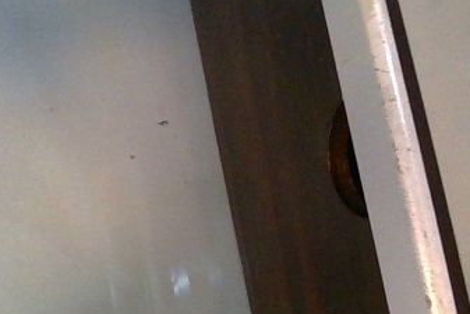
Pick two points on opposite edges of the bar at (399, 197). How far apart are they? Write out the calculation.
Actual span: about 1.4 cm
Endpoints: (368, 206), (430, 190)
Apparent span = sqrt((430 - 368)^2 + (206 - 190)^2) = 64 px
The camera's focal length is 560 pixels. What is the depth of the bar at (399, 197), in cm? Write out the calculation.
Depth = focal length * actual span / apparent span = 560 * 1.4 / 64 = 12.2 cm
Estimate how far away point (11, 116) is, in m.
0.240
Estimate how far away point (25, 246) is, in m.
0.233
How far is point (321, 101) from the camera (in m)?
0.176
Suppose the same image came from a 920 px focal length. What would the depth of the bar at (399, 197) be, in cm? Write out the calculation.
Depth = focal length * actual span / apparent span = 920 * 1.4 / 64 = 20.1 cm
